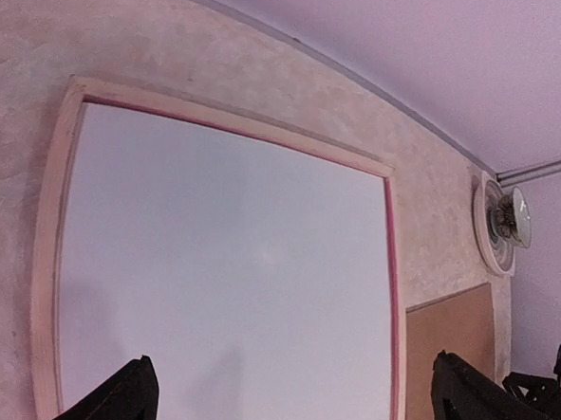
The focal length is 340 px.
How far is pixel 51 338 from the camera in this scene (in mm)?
161

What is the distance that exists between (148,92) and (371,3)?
9.94 inches

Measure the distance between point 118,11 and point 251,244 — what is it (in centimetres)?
22.9

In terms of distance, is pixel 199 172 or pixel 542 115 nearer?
pixel 199 172

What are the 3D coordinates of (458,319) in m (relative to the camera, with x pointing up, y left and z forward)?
(-0.161, -0.259, 0.425)

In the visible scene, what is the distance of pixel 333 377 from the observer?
0.904 ft

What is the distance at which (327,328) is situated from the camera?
0.285 metres

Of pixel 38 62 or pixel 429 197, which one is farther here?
pixel 429 197

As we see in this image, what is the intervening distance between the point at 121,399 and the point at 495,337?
660 mm

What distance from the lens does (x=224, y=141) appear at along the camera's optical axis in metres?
0.265

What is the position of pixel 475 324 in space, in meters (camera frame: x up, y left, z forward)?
(-0.186, -0.315, 0.459)

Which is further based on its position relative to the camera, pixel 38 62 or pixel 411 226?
pixel 411 226

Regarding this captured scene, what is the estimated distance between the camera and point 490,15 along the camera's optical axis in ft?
0.953

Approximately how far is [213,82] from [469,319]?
487mm

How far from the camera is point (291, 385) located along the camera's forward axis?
25.0cm

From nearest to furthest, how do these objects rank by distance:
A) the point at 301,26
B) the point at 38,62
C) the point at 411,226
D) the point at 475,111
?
the point at 38,62
the point at 301,26
the point at 411,226
the point at 475,111

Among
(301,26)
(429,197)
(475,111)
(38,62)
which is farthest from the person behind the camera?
(475,111)

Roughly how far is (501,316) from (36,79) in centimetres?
77.4

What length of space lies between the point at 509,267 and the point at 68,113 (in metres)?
0.716

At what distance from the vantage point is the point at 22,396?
13.9 cm

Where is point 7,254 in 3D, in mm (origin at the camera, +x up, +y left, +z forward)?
(-26, 167, 156)

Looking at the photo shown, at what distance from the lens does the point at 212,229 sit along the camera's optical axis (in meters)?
0.244

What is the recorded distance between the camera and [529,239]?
0.520 m
